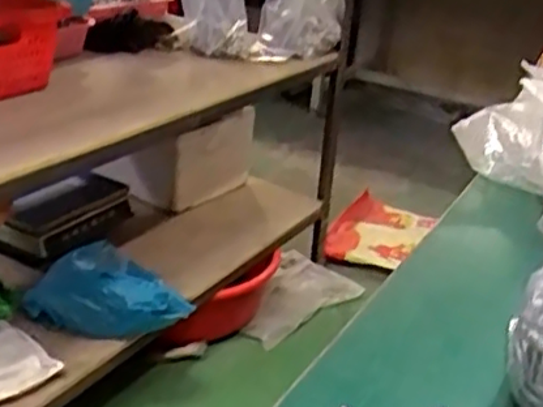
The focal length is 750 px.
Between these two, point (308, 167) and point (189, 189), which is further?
point (308, 167)

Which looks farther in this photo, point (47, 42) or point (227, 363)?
point (227, 363)

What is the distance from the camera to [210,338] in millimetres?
1612

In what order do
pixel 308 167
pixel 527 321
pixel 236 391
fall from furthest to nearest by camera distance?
pixel 308 167 → pixel 236 391 → pixel 527 321

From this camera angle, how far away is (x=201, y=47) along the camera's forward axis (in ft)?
5.63

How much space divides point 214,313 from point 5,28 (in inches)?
28.80

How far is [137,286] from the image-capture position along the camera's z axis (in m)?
1.29

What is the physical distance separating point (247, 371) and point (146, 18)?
84.7 centimetres

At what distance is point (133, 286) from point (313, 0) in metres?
0.82

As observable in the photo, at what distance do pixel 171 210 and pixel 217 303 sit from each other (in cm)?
25.0

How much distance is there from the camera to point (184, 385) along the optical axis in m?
1.50

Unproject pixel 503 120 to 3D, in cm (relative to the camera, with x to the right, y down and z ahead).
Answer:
(21.8, -7.8, 71.3)

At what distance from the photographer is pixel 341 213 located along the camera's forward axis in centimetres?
230.9

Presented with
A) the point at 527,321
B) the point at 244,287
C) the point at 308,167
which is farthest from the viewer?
the point at 308,167

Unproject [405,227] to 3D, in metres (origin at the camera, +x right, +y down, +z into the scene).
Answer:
(0.377, 0.068, 2.122)

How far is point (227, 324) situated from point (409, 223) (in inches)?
29.52

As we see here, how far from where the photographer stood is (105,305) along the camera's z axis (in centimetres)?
126.5

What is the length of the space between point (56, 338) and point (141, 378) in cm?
29.0

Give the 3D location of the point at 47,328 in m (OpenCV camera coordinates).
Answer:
(-0.388, 0.216, 1.279)

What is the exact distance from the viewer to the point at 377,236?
2.13 m

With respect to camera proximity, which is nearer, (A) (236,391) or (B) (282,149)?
(A) (236,391)

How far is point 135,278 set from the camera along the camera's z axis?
130.6cm

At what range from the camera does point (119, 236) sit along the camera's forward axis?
5.228 feet
